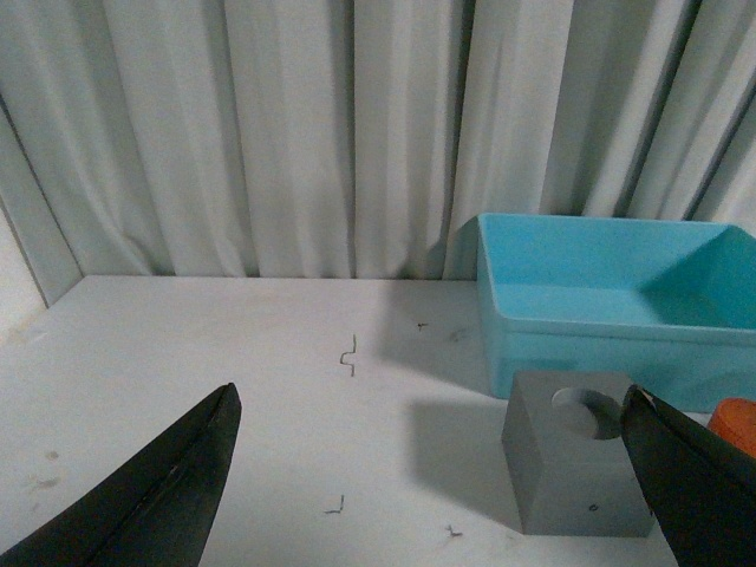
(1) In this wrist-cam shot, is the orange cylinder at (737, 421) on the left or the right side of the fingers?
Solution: right
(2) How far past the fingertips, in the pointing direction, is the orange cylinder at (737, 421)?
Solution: 0.161m
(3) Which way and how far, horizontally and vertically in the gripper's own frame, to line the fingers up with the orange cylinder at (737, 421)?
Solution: right 0.245m, then down 0.175m
